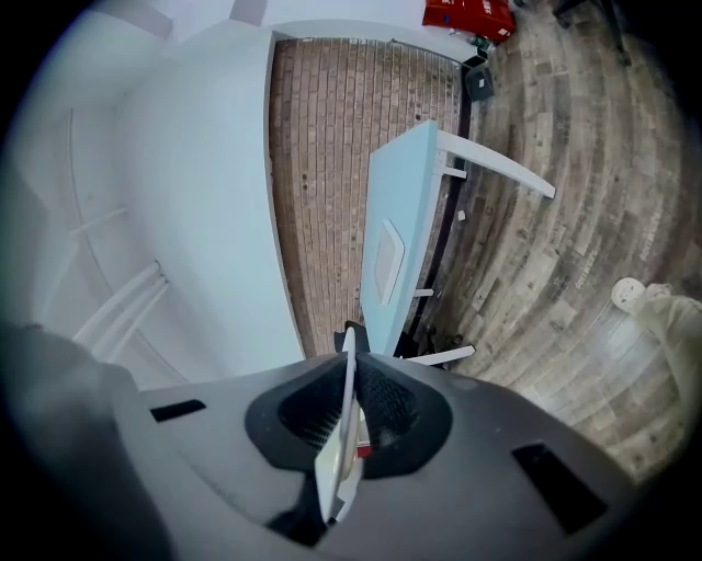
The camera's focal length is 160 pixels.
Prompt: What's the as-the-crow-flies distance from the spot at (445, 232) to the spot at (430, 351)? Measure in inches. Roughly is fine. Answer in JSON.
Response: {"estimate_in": 46}

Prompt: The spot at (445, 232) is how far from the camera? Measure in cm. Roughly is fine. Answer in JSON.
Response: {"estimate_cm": 139}

